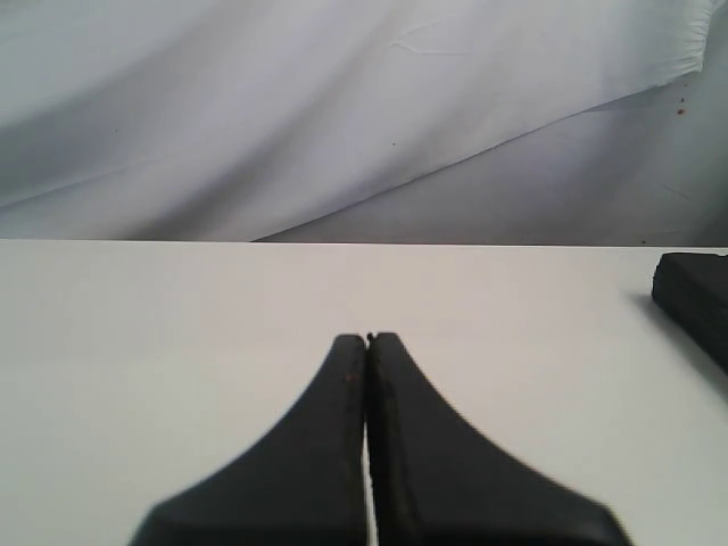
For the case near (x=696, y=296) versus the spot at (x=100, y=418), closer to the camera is the spot at (x=100, y=418).
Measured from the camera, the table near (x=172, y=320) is 21in away.
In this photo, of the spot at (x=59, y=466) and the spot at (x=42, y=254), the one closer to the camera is the spot at (x=59, y=466).
